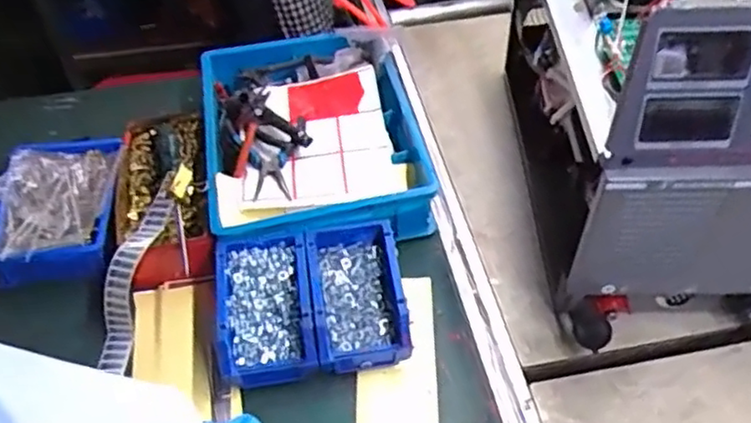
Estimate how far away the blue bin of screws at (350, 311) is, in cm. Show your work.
Endpoints: (347, 224), (368, 367)
Real span ~ 16.5 cm
Span in the image = sqrt((368 - 347)**2 + (367 - 224)**2) = 145 px
Focal length ~ 660 px
Depth = focal length * real span / span in the image = 660 * 16.5 / 145 = 75.1 cm
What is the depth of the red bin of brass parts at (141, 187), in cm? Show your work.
Endpoints: (148, 118), (163, 284)
Real span ~ 21.6 cm
Span in the image = sqrt((163 - 148)**2 + (284 - 118)**2) = 167 px
Depth = focal length * real span / span in the image = 660 * 21.6 / 167 = 85.4 cm
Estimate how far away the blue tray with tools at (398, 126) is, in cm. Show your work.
Endpoints: (206, 177), (437, 177)
Real span ~ 31.3 cm
Span in the image = 437 - 206 = 231 px
Depth = focal length * real span / span in the image = 660 * 31.3 / 231 = 89.4 cm
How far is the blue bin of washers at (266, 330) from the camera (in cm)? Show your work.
Endpoints: (271, 235), (270, 385)
Real span ~ 16.9 cm
Span in the image = sqrt((271 - 270)**2 + (385 - 235)**2) = 150 px
Depth = focal length * real span / span in the image = 660 * 16.9 / 150 = 74.4 cm
